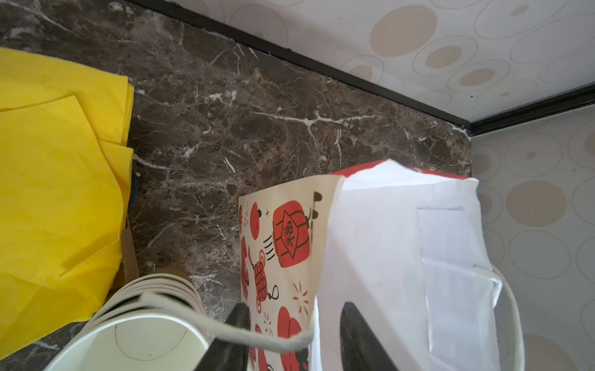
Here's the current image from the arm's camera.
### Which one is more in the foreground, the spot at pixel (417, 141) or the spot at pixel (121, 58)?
The spot at pixel (121, 58).

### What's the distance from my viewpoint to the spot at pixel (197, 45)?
Approx. 341 millimetres.

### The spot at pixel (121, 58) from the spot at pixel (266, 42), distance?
Approx. 225 millimetres.

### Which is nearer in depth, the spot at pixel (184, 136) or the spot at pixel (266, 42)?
The spot at pixel (184, 136).

